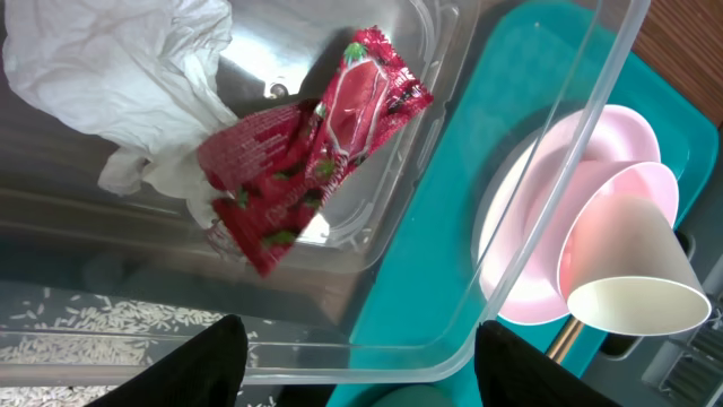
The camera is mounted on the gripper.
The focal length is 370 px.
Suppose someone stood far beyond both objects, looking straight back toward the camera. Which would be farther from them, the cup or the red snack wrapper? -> the red snack wrapper
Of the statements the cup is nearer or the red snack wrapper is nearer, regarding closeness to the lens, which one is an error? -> the cup is nearer
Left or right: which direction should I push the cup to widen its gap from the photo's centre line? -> right
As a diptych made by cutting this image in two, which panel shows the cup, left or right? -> right
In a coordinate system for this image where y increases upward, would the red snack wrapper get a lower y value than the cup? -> no
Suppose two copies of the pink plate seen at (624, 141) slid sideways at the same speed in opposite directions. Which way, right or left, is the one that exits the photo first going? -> right
